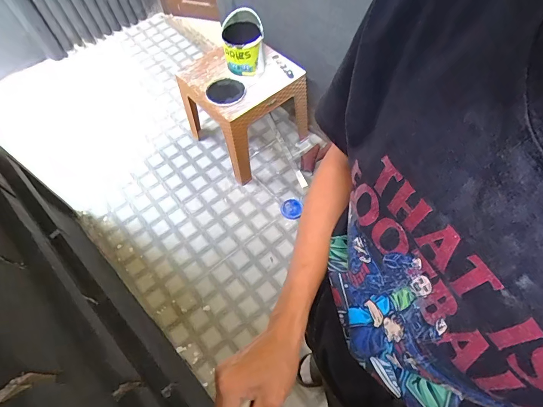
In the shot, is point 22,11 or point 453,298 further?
point 22,11

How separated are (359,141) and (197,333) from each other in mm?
1323

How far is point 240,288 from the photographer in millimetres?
1534

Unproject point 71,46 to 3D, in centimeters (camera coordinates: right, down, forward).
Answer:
(-134.1, -105.1, 224.6)

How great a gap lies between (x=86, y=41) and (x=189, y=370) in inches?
85.28

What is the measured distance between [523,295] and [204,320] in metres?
1.41

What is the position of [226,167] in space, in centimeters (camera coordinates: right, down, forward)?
(-25.7, -20.3, 190.1)

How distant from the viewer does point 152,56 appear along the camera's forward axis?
7.844ft

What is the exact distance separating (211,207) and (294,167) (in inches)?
20.24

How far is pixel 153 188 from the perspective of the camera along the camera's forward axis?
180.4 cm

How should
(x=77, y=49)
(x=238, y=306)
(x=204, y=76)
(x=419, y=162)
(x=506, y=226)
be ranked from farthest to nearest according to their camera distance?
(x=77, y=49)
(x=204, y=76)
(x=238, y=306)
(x=419, y=162)
(x=506, y=226)

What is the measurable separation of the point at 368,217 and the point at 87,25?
2.42m

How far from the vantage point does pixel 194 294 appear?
1.52m

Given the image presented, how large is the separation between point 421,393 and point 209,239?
4.543 ft

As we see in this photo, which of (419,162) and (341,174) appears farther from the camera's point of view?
(341,174)

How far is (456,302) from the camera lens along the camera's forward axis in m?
0.24

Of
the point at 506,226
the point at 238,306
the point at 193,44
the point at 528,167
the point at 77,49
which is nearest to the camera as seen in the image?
the point at 528,167

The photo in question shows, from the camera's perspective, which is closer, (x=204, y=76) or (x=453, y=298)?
(x=453, y=298)

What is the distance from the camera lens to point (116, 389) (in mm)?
601

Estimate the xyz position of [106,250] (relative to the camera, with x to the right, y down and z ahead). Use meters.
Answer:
(-0.778, 0.220, 1.584)

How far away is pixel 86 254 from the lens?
1.50 meters

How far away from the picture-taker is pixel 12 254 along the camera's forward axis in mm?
683

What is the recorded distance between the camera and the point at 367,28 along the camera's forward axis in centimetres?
26.7
